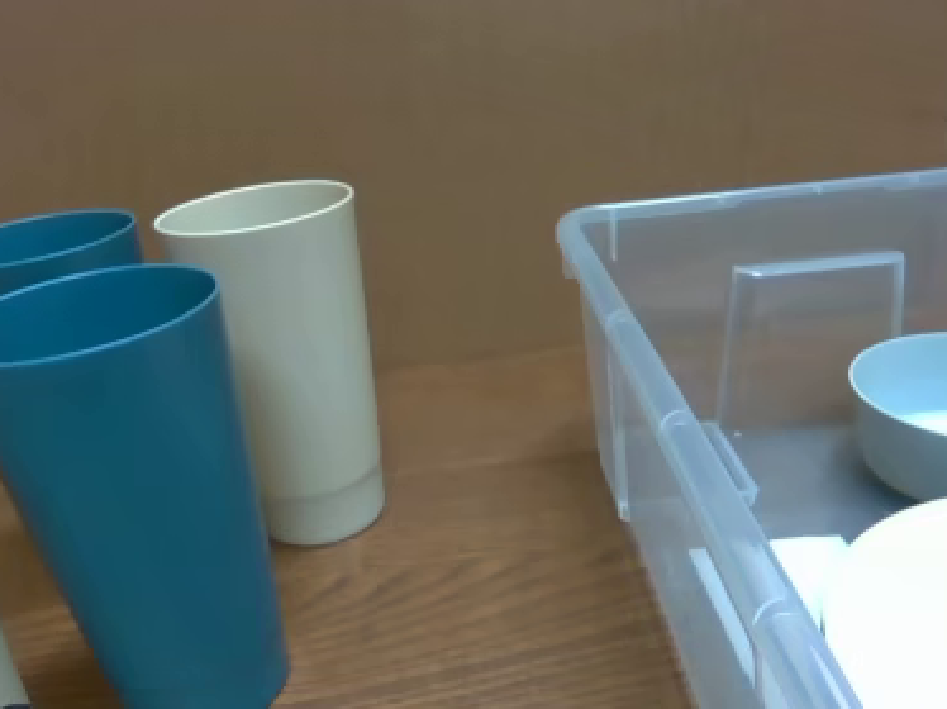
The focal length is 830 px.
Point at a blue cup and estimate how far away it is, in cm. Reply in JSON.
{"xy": [84, 363], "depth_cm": 23.1}
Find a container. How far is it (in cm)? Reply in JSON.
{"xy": [748, 282], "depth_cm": 43.6}
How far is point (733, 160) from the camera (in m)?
0.562
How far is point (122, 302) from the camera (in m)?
0.305
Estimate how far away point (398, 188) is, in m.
0.559
